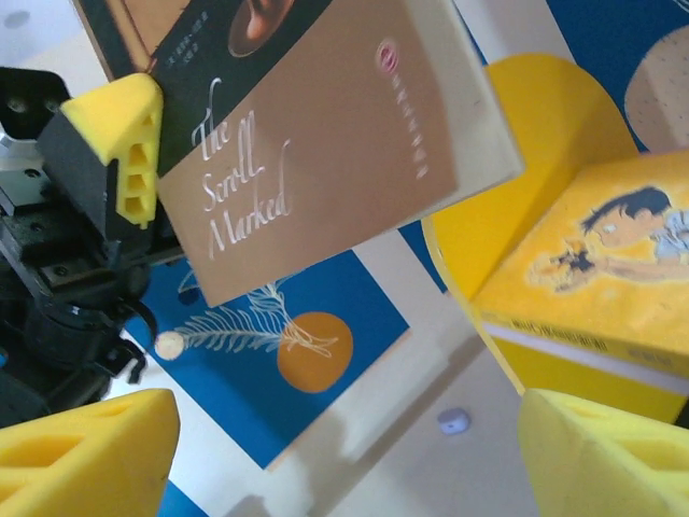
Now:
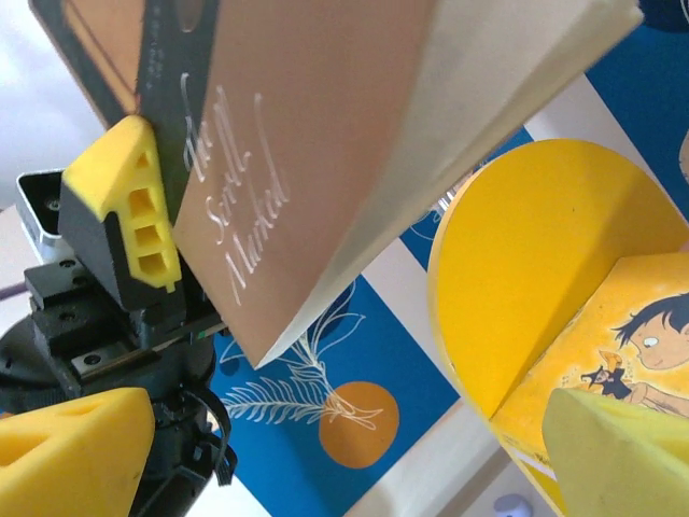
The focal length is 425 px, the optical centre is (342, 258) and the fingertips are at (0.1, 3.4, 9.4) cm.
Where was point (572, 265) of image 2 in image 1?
[543, 171]
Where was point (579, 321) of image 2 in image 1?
[547, 220]
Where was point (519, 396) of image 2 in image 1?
[495, 281]
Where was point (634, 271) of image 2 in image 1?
[594, 177]
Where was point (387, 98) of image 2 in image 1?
out of view
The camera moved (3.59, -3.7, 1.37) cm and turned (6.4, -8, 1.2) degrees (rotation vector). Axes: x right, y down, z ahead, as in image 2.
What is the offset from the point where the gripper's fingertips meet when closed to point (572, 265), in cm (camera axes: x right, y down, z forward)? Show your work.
Same point in image 1: (543, 171)
Lens distortion: small
Corrected for the turn = (543, 171) rotated by (-6.4, 8, -1.2) degrees = (615, 210)
Disparity in y = 210 - 265 = -55 px
Pixels from centre = 210 - 258 = -48 px
Depth = (focal length * move down - pixels from centre * move ahead) / disparity = (425 * (-3.7) - (-48) * 1.37) / (-55) = (-1572.5 - (-65.76)) / (-55) = -1506.74 / (-55) = 27.4 cm
Right of the camera = (x - centre x) * depth / focal length = (572 - 342) * 27.4 / 425 = 14.8 cm
Down from the camera = (y - centre y) * depth / focal length = (265 - 258) * 27.4 / 425 = 0.5 cm
Offset = (right, down, depth) - fingertips = (14.8, 0.5, 27.4) - (0.1, 3.4, 9.4) = (14.7, -2.9, 18.0) cm
Between the fingers? no
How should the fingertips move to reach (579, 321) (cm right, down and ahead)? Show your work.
Same point in image 1: (547, 220)
Lens distortion: small
Corrected for the turn = (547, 220) rotated by (-6.4, 8, -1.2) degrees = (624, 261)
Disparity in y = 261 - 321 = -60 px
Pixels from centre = 261 - 258 = 3 px
Depth = (focal length * move down - pixels from centre * move ahead) / disparity = (425 * (-3.7) - 3 * 1.37) / (-60) = (-1572.5 - 4.11) / (-60) = -1576.61 / (-60) = 26.3 cm
Right of the camera ≈ 14.9 cm
Down from the camera ≈ 3.9 cm
Offset = (right, down, depth) - fingertips = (14.9, 3.9, 26.3) - (0.1, 3.4, 9.4) = (14.8, 0.5, 16.9) cm
Between the fingers? no
